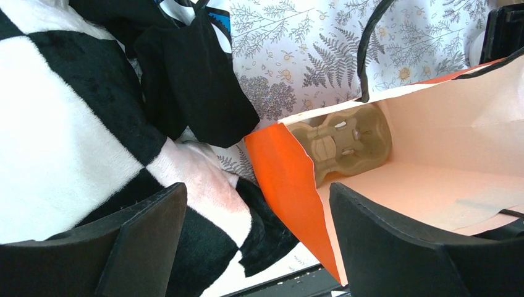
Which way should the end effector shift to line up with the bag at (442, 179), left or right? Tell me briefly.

The bag at (442, 179) lies to the gripper's right.

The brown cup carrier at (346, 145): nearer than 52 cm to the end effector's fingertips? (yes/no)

yes

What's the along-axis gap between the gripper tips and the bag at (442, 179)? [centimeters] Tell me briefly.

The along-axis distance from the fingertips to the bag at (442, 179) works out to 7.6 cm.

